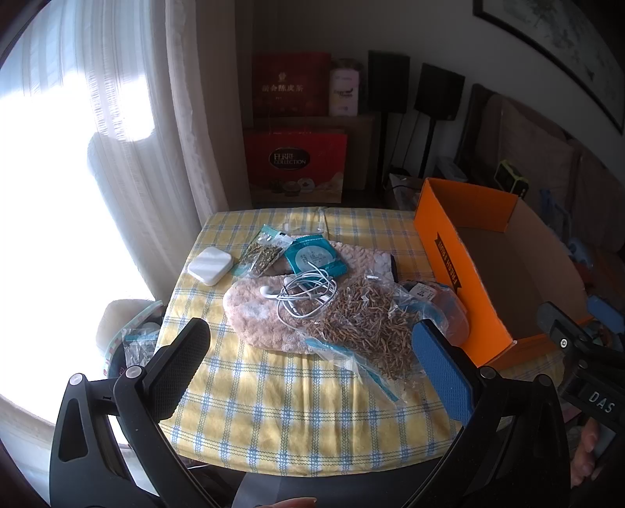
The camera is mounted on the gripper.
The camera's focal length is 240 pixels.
Estimate how far from the lens the surface at (197, 241) is. [millimeters] -> 377
Looking at this photo, what's the depth of the surface at (372, 58)? [millimeters] -> 563
Camera distance of the plaid tablecloth at pixel (273, 402)? [millimeters]
If it isn't there, say "null". -> 204
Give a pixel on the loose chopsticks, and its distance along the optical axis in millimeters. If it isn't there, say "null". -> null
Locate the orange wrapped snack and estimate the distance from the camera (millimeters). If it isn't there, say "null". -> null
